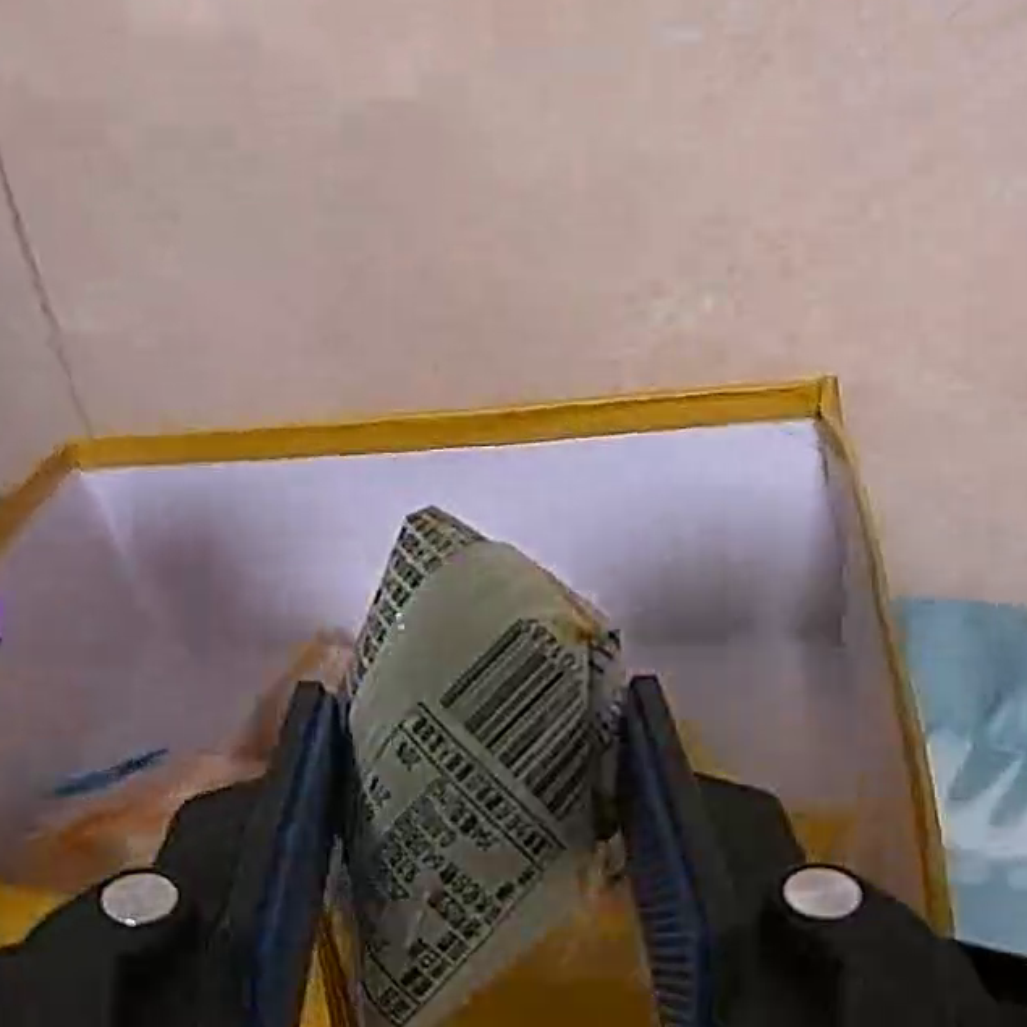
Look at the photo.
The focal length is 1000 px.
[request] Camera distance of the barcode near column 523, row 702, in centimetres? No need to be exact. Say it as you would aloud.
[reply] eleven centimetres
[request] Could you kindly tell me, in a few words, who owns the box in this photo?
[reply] Sorry, the photo can't show that.
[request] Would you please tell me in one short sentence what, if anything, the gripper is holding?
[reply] The gripper is holding a crinkled packet with dark printing on it.
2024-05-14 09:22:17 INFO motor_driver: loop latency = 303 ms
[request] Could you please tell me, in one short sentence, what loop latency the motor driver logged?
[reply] The motor driver logged a loop latency of 303 ms.
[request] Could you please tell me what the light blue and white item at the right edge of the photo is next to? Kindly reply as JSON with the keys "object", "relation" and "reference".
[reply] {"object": "light blue and white item", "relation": "next to", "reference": "open box with yellow edges"}
